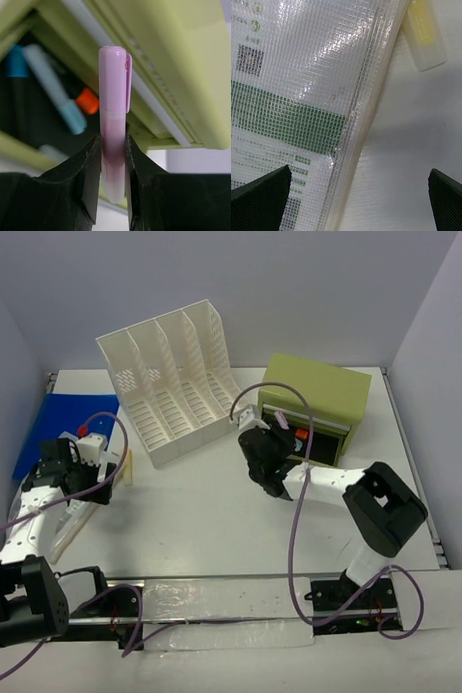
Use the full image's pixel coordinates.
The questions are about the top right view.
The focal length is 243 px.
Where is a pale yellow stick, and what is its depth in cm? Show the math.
Position in the image: (424, 36)
Endpoints: (405, 35), (438, 26)
Apparent span = √((438 − 405)² + (35 − 26)²) = 34 px
Real span ≈ 2.6 cm
Depth = focal length × real span / apparent span = 243 × 2.6 / 34 = 18.6 cm
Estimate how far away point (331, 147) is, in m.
0.204
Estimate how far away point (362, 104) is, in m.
0.191
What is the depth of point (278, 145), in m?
0.207
